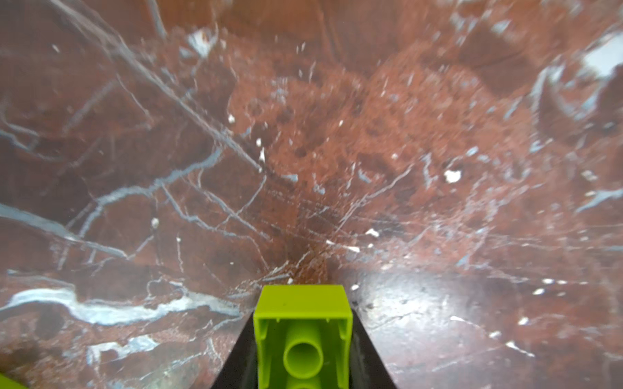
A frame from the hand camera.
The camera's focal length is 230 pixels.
For this image, is point <129, 73> less than 180 millimetres away from the camera?
Yes.
Point <36, 332> vs point <352, 316>: is the first one nearer the camera?
No.
distance from point <54, 303> to point <352, 316>? In mm, please.
144 millimetres.
